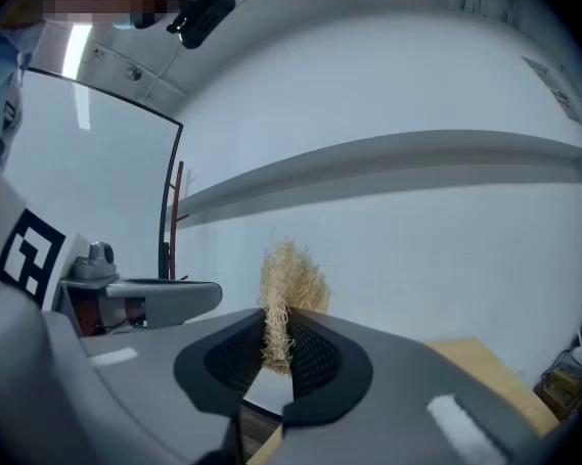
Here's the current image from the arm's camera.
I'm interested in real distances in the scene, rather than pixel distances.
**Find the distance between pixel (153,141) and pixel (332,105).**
0.743 m

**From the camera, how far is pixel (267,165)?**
0.599 m

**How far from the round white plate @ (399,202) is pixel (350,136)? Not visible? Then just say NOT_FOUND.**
NOT_FOUND

